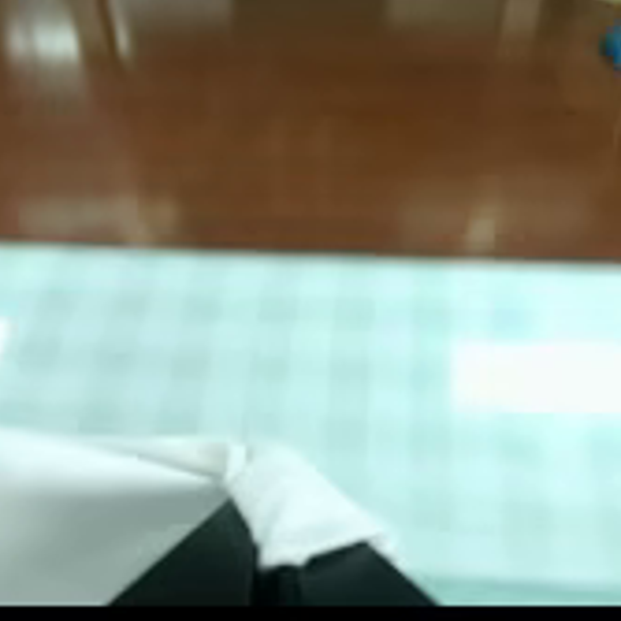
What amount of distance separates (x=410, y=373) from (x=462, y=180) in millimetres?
524

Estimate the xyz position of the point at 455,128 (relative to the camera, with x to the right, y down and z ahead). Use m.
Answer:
(0.227, -0.287, 1.369)

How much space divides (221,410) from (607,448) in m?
0.356

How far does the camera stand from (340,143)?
4.399 ft

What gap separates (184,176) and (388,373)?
1.893 feet

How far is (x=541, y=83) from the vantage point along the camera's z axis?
4.788 feet

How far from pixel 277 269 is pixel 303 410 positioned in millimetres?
189

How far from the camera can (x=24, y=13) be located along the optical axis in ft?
5.397

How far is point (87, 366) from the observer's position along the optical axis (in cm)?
84.0

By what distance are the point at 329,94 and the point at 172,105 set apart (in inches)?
10.22

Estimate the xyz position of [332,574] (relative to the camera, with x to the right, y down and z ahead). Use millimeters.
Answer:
(4, 44, 142)

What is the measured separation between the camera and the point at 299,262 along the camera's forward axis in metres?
0.938

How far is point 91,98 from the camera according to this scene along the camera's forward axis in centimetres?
142.5

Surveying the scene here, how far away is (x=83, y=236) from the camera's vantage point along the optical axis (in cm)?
117.8

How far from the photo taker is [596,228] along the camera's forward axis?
3.958 feet

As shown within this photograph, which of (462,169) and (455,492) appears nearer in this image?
(455,492)

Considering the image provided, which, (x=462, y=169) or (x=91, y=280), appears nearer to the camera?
(x=91, y=280)

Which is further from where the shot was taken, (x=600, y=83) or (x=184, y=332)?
(x=600, y=83)

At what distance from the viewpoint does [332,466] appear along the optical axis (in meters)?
0.770

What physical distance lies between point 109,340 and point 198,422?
140mm

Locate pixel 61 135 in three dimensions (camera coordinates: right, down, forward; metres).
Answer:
(-0.397, -0.279, 1.349)
